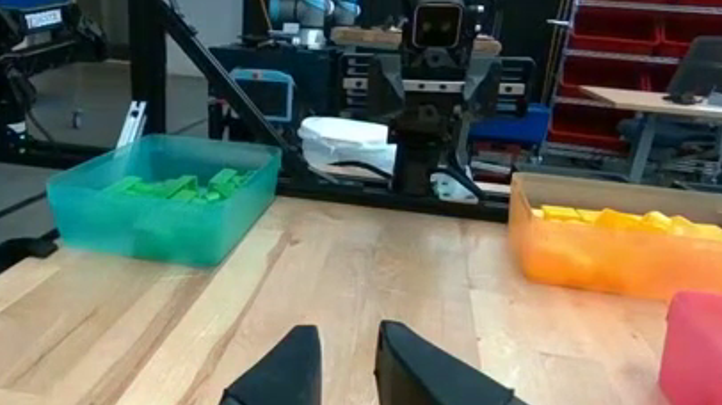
Q: How far back from the surface at (200, 322) is the surface at (354, 212) along the optical axis? Reply in plain English.
A: Seen from the camera, the surface at (354, 212) lies further off than the surface at (200, 322) by about 29.3 centimeters.
Q: How far back from the surface at (176, 253) is the surface at (233, 66) along the optical axis? Reply in plain English.
A: Seen from the camera, the surface at (233, 66) lies further off than the surface at (176, 253) by about 222.7 centimeters.
Q: How far back from the surface at (356, 80) is the surface at (297, 89) along the optical axis? Reply in plain English.
A: Seen from the camera, the surface at (297, 89) lies further off than the surface at (356, 80) by about 218.9 centimeters.
Q: Could you estimate how far the surface at (150, 135) is from the camera? Reply in plain English.
A: From the lens, the surface at (150, 135) is about 74.2 centimeters away.
Q: Using depth, how far is the surface at (356, 80) from the surface at (354, 212)? Reply in plain English.
A: Measured in 3D, the distance from the surface at (356, 80) to the surface at (354, 212) is 19.1 centimeters.
Q: Please compute the straight-line distance between the surface at (297, 89) and the surface at (200, 322). Reply in plain English.
A: A straight line from the surface at (297, 89) to the surface at (200, 322) would be 243.8 centimeters long.
